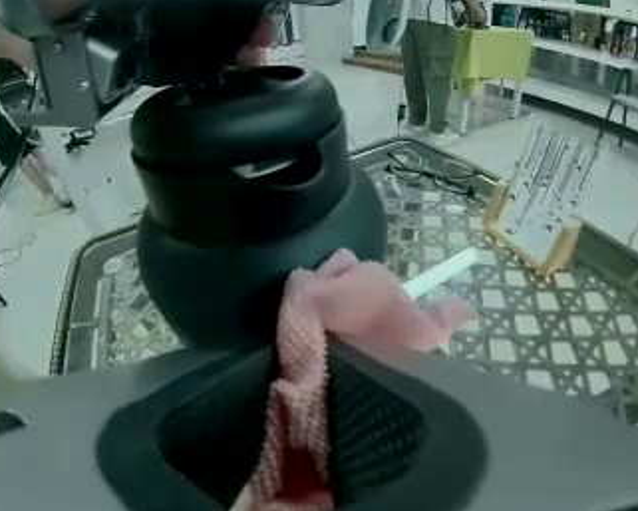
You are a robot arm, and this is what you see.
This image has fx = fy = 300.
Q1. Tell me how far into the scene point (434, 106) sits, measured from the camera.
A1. about 1.80 metres

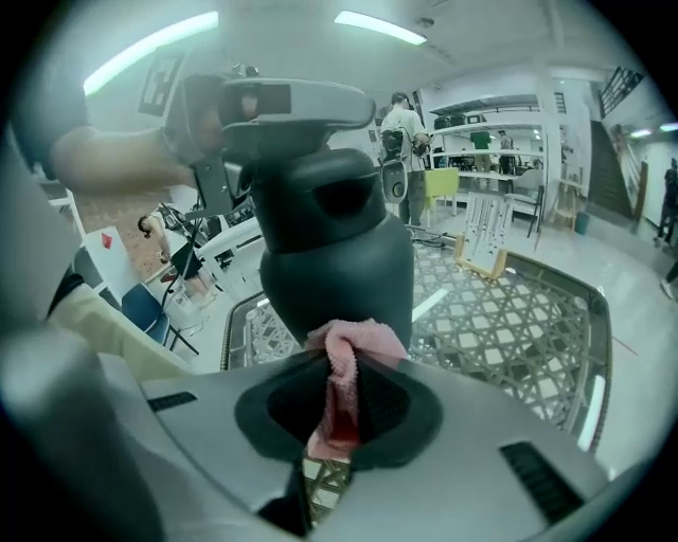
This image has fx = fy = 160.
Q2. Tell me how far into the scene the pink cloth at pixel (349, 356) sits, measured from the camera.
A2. about 0.08 metres

